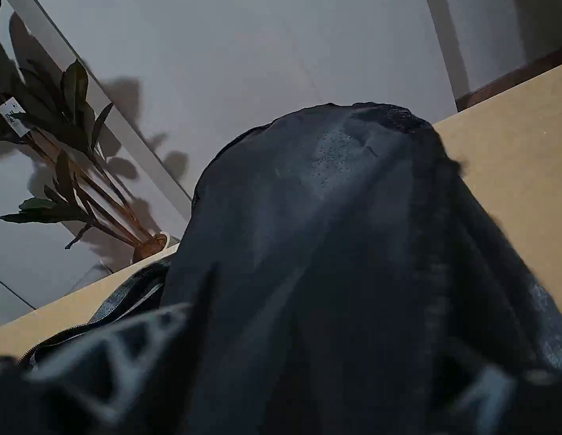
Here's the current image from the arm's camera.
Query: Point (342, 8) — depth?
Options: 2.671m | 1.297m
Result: 1.297m
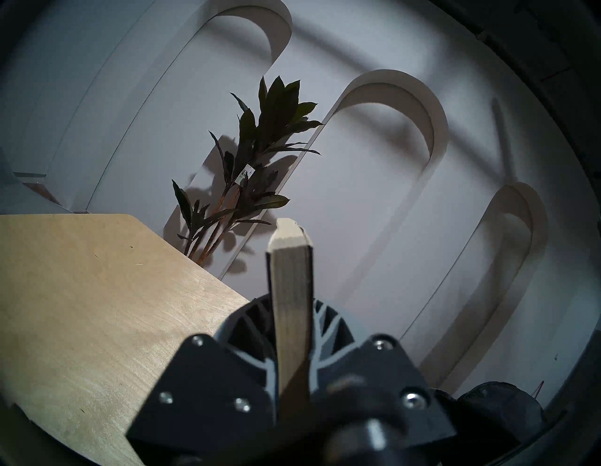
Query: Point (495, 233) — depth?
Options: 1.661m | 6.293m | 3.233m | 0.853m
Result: 1.661m
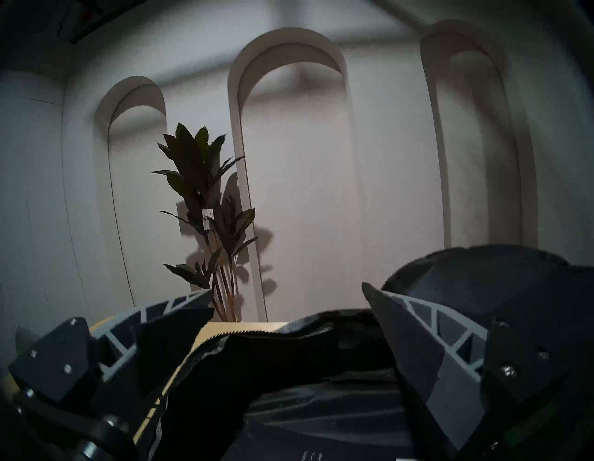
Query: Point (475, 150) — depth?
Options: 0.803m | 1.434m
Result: 1.434m
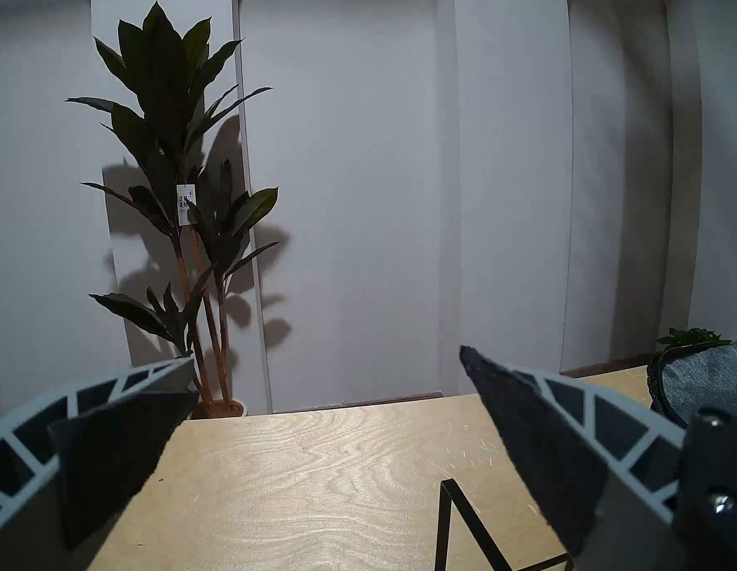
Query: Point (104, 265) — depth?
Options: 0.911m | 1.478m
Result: 1.478m
